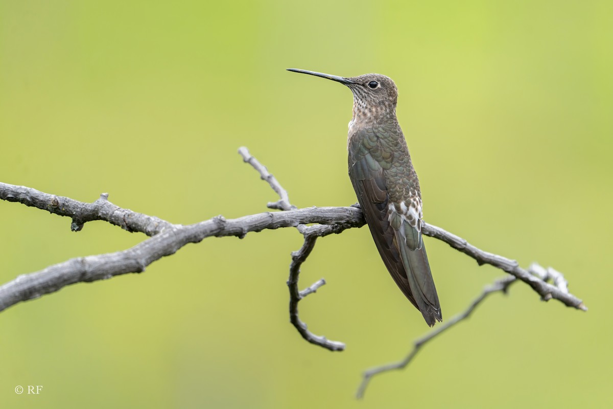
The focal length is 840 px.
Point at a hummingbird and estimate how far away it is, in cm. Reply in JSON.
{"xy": [388, 187], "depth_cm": 50.8}
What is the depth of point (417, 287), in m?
0.475
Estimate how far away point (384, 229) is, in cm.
49.1
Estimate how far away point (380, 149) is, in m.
0.526
